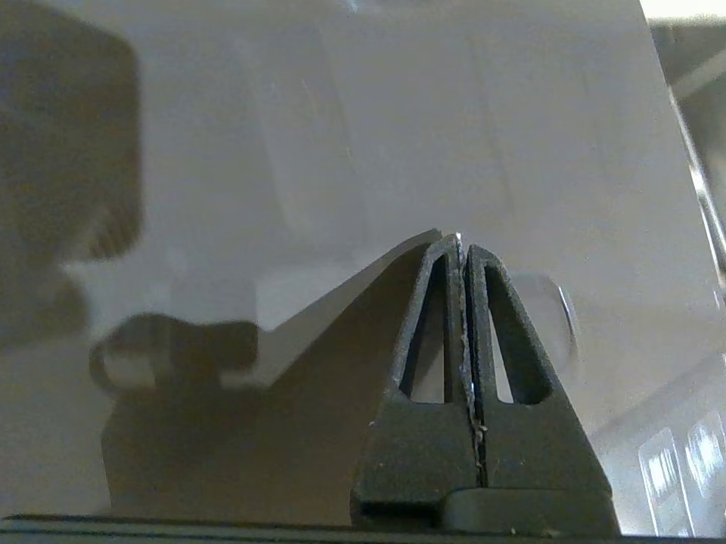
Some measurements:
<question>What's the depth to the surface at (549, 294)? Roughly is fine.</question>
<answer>~7 inches.</answer>
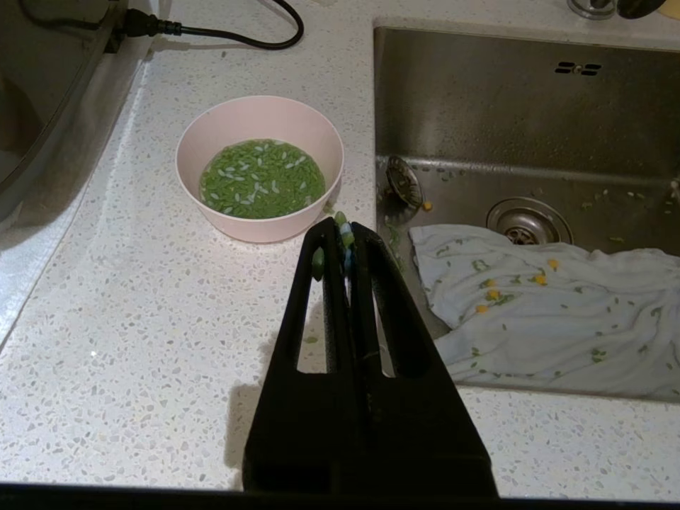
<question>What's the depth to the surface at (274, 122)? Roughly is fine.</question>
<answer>~15 inches.</answer>
